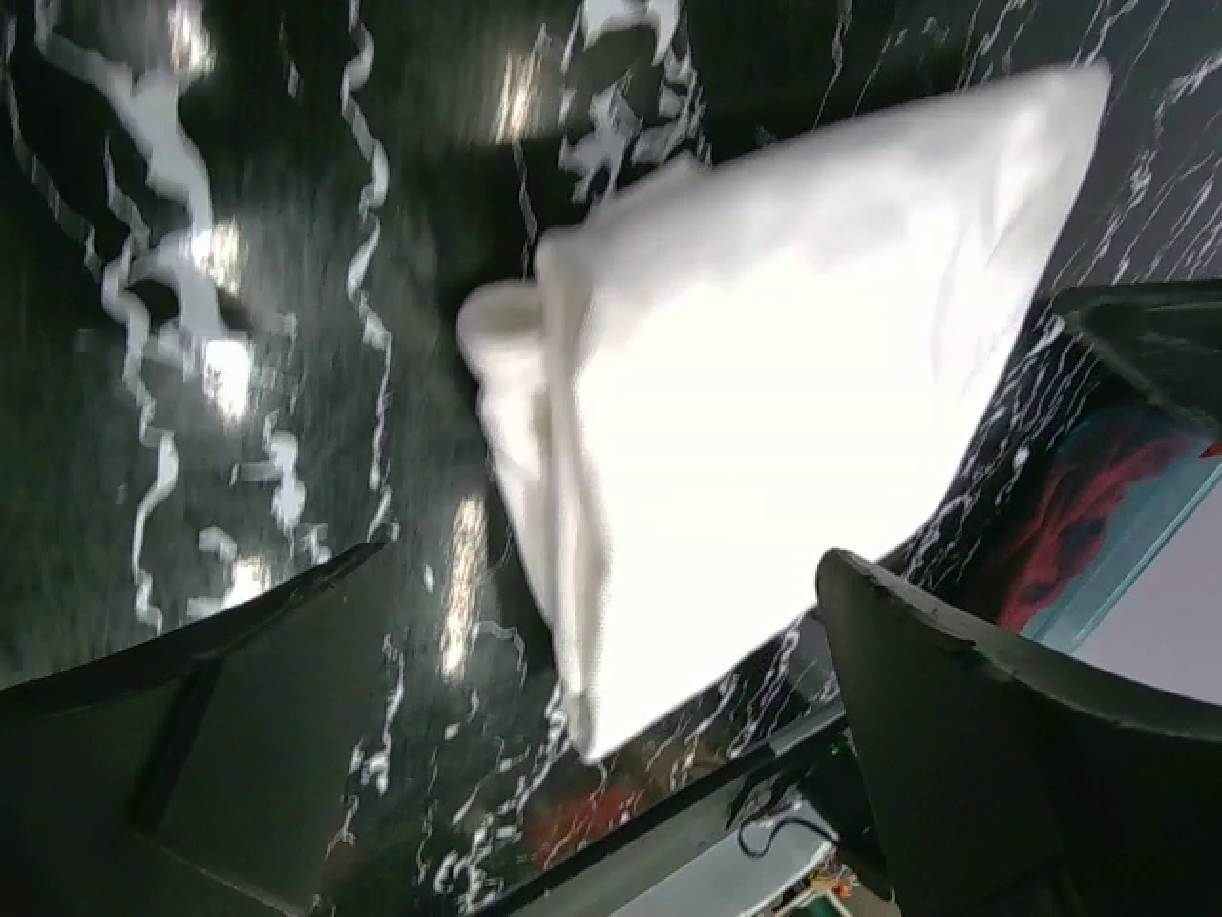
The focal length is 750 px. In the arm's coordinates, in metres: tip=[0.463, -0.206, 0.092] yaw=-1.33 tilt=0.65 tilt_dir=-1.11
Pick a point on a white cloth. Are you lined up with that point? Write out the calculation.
White cloth: pixel (739, 373)
Where the gripper would land if it went straight down: (430, 378)
Gap right in the picture ≈ 0.073 m
Gap up in the picture ≈ -0.005 m
Picture right, in the arm's axes = (cos(yaw), sin(yaw)) = (cos(-1.33), sin(-1.33)) = (0.238, -0.971)
Picture up, in the arm's axes = (-sin(yaw), cos(yaw)) = (0.971, 0.238)
Move = gap right × picture right + gap up × picture up = 0.073 × (0.238, -0.971) + (-0.005) × (0.971, 0.238) = (0.013, -0.072) m
New position = tip + move = (0.463, -0.206) + (0.013, -0.072) = (0.476, -0.278) m
Distance to move = √(0.013² + (-0.072)²) = 0.073 m
Lined up (within 0.02 m)? 0.073 ≥ 0.02, so no
